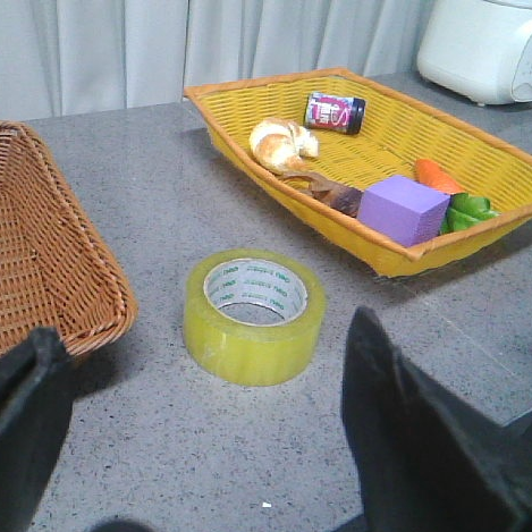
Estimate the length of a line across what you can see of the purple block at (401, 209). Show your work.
Actual size: about 8.0 cm
Edge pixels: (363, 193), (439, 225)
Size in the image = sqrt((439 - 363)^2 + (225 - 193)^2) = 82 px
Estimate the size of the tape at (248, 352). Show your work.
Actual size: about 10.1 cm
Edge pixels: (185, 312), (320, 322)
Size in the image = sqrt((320 - 185)^2 + (322 - 312)^2) = 135 px
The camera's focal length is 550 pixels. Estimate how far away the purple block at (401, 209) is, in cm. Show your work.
Depth = focal length * actual size / size in the image = 550 * 8.0 / 82 = 53.7 cm
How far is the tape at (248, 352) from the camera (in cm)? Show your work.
Depth = focal length * actual size / size in the image = 550 * 10.1 / 135 = 41.1 cm
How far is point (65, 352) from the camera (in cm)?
10.1
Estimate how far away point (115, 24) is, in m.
0.76
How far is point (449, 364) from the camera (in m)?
0.46
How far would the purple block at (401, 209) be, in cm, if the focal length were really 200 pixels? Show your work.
Depth = focal length * actual size / size in the image = 200 * 8.0 / 82 = 19.5 cm
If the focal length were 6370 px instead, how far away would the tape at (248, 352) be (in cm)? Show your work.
Depth = focal length * actual size / size in the image = 6370 * 10.1 / 135 = 476.6 cm
